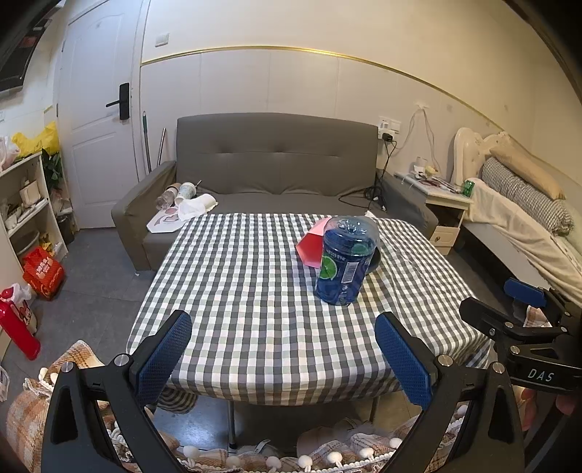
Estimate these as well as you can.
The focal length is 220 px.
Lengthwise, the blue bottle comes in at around 12.1 centimeters.
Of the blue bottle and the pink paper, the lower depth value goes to the blue bottle.
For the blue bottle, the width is 6.0 centimeters.
